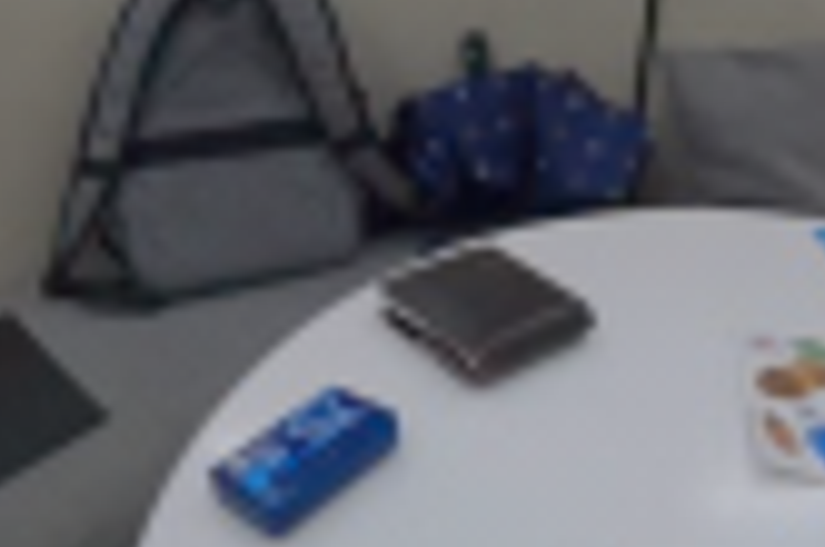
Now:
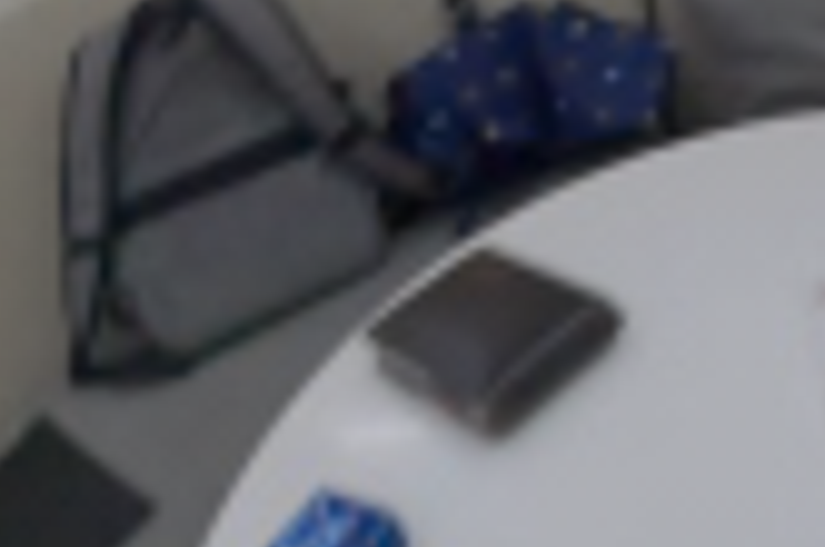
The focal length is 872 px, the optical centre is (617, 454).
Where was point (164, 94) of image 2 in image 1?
[201, 54]
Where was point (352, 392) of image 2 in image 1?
[354, 332]
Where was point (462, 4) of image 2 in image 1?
[478, 51]
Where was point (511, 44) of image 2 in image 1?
[515, 98]
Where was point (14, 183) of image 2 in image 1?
[43, 93]
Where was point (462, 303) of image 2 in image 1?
[464, 280]
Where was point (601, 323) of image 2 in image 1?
[575, 320]
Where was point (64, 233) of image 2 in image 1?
[79, 152]
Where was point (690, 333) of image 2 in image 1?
[643, 347]
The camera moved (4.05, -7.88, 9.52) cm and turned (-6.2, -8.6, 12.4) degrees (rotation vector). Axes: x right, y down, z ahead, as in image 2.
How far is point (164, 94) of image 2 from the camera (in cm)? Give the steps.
In image 1: (201, 54)
Lens distortion: too large to triangulate
Depth by eye ≈ 88.5 cm
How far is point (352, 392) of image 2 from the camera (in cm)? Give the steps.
In image 1: (354, 332)
Lens distortion: too large to triangulate
Depth by eye ≈ 47.2 cm
